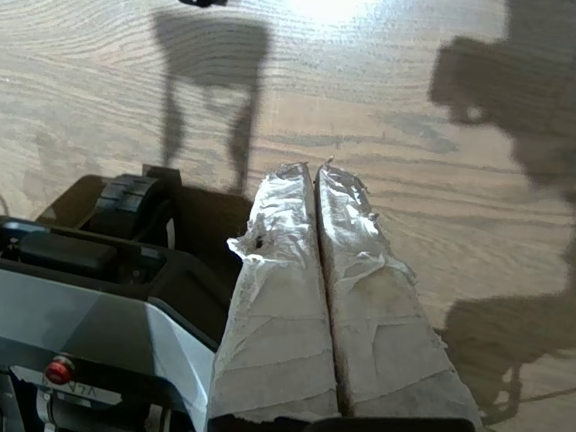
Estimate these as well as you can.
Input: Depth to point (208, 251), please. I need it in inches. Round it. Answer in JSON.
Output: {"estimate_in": 29}
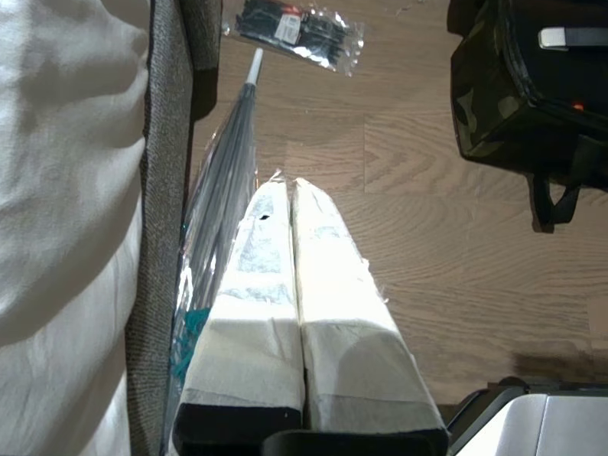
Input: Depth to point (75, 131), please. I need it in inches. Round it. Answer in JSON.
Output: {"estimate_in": 10}
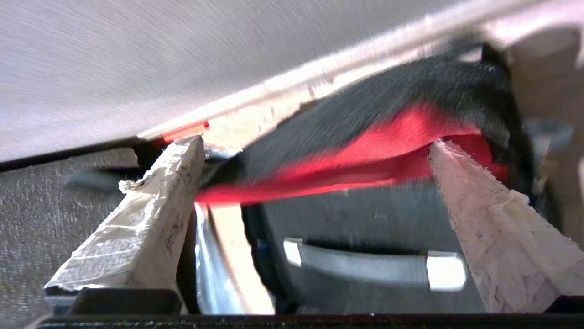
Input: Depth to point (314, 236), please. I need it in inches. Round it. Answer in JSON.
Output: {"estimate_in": 12}
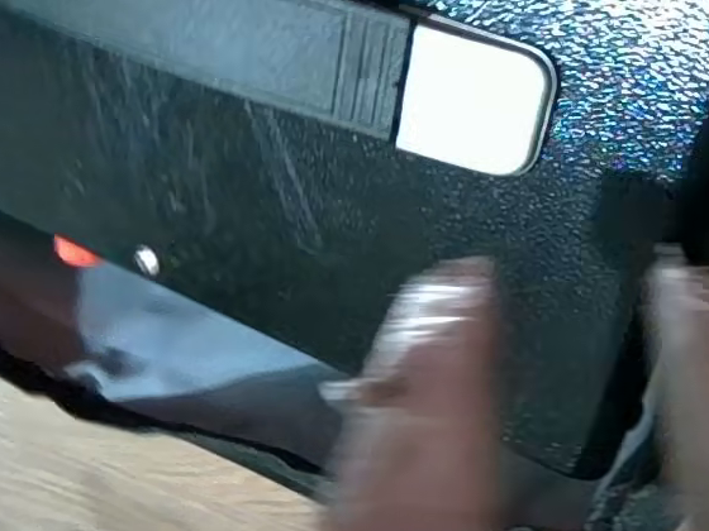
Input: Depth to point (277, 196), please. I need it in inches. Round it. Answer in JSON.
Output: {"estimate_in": 8}
